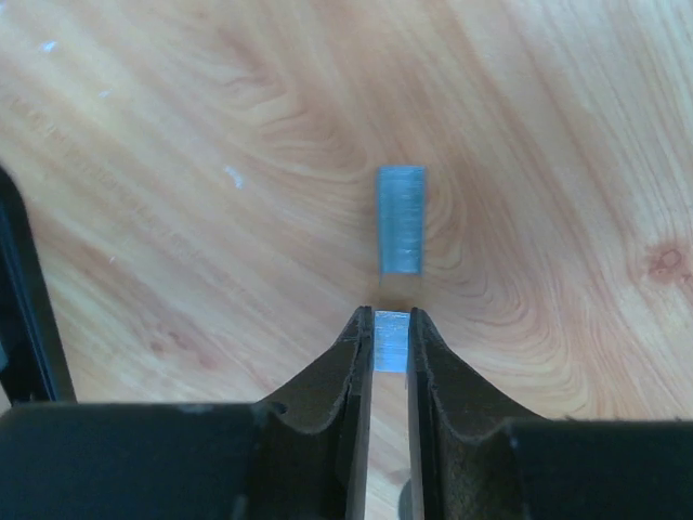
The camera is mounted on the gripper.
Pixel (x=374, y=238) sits 14 cm from the camera.
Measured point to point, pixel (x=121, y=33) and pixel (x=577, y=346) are 16 cm apart.
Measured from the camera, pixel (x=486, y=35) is 10 cm away.
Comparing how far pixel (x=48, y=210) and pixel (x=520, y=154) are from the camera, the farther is pixel (x=48, y=210).
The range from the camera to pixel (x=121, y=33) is 12 cm.
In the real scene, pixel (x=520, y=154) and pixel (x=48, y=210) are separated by 14 cm, point to point.
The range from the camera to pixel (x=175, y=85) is 12 cm.
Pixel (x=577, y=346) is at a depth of 15 cm.
